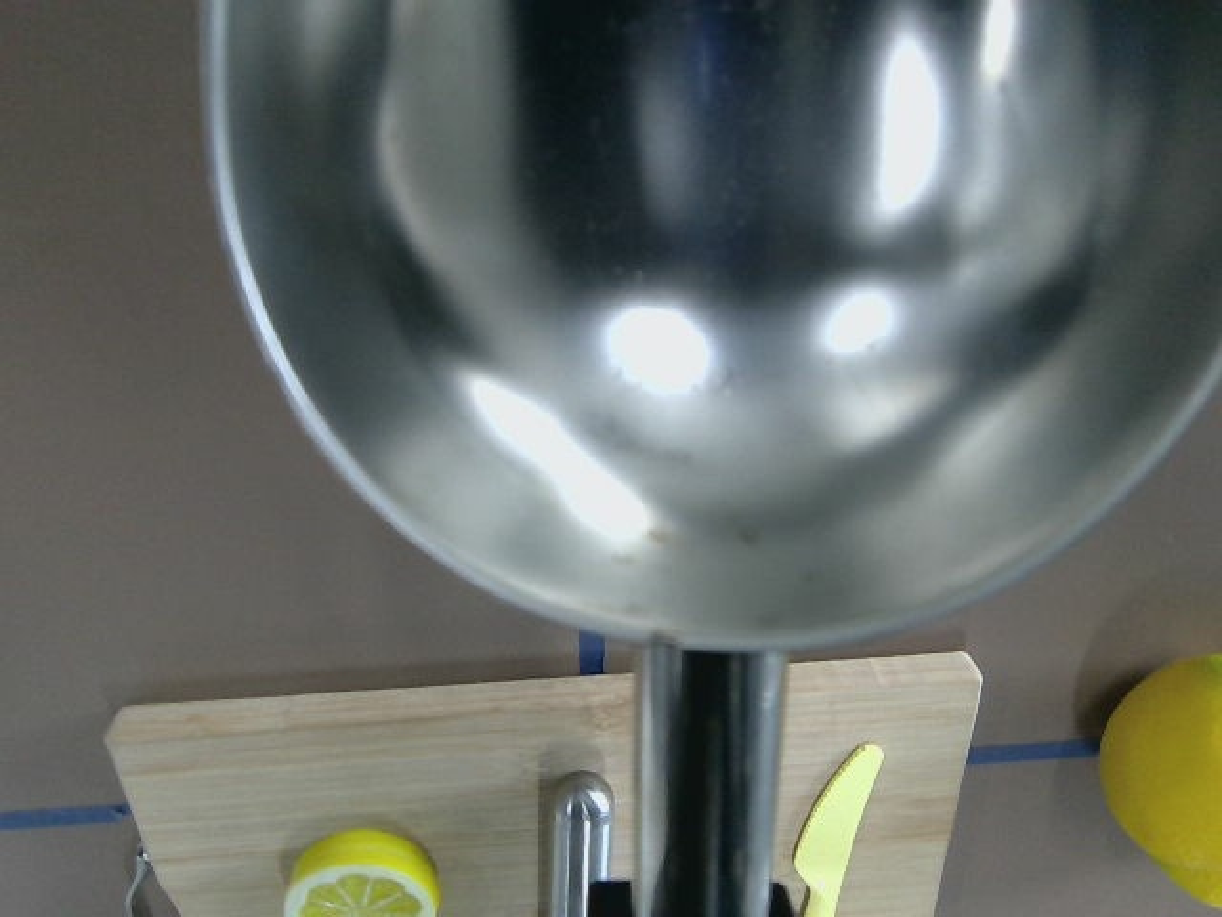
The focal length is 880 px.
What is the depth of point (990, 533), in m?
0.114
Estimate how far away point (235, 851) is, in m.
0.349
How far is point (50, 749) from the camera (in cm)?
34.0
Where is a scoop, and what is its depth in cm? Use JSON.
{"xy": [688, 285], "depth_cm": 14.6}
